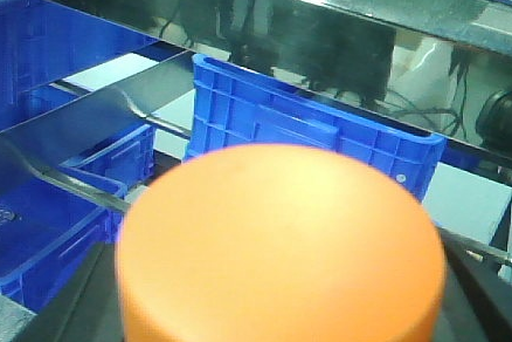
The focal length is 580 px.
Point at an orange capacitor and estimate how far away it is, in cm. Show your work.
Position in the image: (282, 267)
Edges: (119, 286), (442, 286)
Apparent size = 442 - 119 = 323 px
Real size ~ 4.6 cm
Depth = focal length * real size / apparent size = 580 * 4.6 / 323 = 8.3 cm
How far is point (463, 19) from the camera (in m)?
0.208
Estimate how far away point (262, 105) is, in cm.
70.8
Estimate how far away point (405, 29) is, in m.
0.202
